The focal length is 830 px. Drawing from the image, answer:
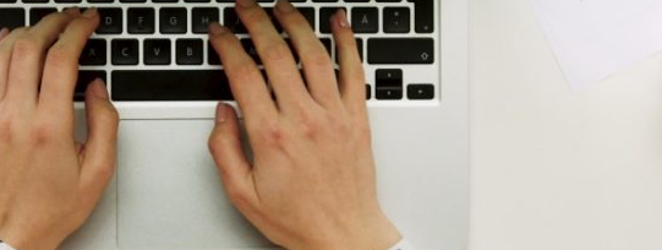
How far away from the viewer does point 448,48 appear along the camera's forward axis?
2.06 ft

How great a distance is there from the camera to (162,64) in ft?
2.04

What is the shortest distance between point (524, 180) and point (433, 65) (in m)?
0.12

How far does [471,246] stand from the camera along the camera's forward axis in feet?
2.17

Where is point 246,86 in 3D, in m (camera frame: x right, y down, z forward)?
(-0.06, -0.03, 0.61)

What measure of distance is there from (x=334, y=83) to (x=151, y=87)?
0.14m

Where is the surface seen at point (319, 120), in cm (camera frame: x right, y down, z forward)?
(-1, 0, 61)

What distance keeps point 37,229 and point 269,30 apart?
0.73ft

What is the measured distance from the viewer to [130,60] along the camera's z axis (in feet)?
2.03

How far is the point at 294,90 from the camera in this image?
62 centimetres

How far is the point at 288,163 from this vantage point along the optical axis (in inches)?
24.2

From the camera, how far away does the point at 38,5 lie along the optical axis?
62 cm

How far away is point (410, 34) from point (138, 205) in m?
0.24

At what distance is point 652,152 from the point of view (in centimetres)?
67

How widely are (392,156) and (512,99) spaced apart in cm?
11

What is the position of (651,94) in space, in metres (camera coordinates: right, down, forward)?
(0.26, -0.02, 0.67)

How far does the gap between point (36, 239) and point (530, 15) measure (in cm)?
41

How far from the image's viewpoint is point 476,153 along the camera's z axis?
0.66 meters
